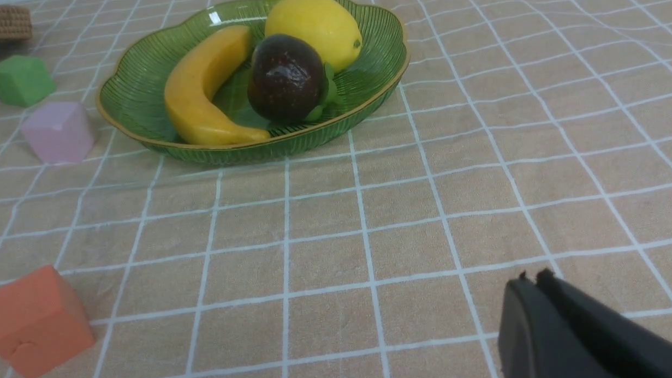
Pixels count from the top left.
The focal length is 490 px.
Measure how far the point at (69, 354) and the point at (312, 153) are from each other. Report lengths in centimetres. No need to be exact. Close to 20 cm.
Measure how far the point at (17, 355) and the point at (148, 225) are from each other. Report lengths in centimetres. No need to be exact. Close to 11 cm.
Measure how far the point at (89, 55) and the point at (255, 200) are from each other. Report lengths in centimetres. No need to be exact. Close to 34 cm.
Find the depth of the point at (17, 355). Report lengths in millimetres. It's roughly 242 mm from the lens.
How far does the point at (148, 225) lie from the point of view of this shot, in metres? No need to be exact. Roughly 0.33 m from the viewpoint.
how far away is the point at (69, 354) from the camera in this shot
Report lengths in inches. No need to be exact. That's 10 in.
